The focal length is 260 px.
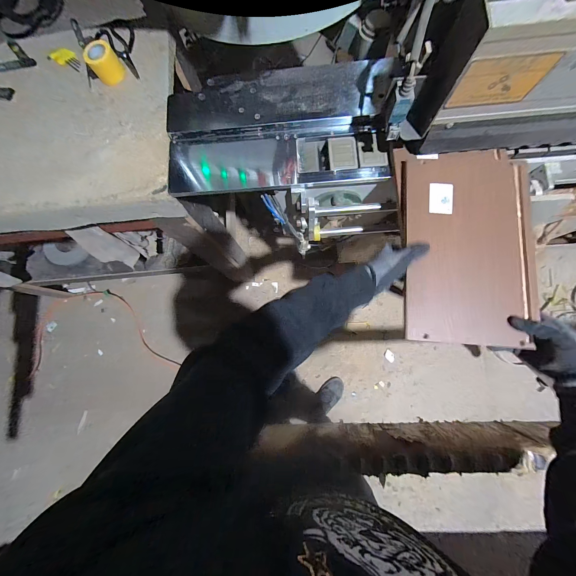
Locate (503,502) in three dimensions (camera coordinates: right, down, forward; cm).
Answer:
(102.4, 102.2, 122.1)

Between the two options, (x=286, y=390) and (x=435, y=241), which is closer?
(x=435, y=241)

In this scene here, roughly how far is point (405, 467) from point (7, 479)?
196.3 centimetres

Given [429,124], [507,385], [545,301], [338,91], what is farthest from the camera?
[545,301]

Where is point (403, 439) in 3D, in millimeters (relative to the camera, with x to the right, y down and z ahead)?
(218, 285, 483)

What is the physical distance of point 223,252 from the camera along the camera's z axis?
3.434 ft

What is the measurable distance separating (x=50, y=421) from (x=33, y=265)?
84.9 centimetres

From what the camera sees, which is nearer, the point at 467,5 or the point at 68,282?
the point at 467,5

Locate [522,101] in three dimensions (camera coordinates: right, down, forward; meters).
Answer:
(0.358, -0.285, 0.391)

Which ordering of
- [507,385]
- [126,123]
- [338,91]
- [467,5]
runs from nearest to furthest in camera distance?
[467,5]
[338,91]
[126,123]
[507,385]

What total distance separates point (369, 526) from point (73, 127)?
0.919m

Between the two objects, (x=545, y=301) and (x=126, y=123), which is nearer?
(x=126, y=123)

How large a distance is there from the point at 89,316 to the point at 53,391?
16.40 inches

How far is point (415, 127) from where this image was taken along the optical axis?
466 mm

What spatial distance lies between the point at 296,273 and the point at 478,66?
1.087m

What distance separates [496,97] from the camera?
14.95 inches

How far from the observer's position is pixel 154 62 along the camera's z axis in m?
0.618

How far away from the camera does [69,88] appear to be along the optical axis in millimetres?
620

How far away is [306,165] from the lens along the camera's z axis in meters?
0.554

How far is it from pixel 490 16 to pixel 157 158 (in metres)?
0.596

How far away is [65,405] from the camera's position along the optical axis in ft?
4.535

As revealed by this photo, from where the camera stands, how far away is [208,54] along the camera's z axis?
1.457m

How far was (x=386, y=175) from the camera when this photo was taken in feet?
1.777
